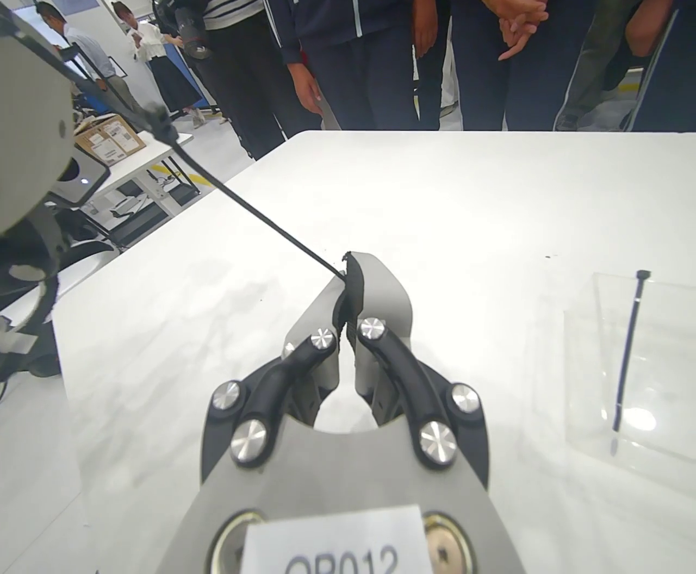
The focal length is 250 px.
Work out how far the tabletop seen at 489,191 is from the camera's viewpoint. 0.279 metres
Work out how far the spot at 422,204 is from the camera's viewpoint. 0.295 metres
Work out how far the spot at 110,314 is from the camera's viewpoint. 0.313 metres
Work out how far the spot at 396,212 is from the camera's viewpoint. 0.298 metres
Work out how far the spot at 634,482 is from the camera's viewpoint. 0.121 metres
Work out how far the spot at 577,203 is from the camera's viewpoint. 0.237 metres
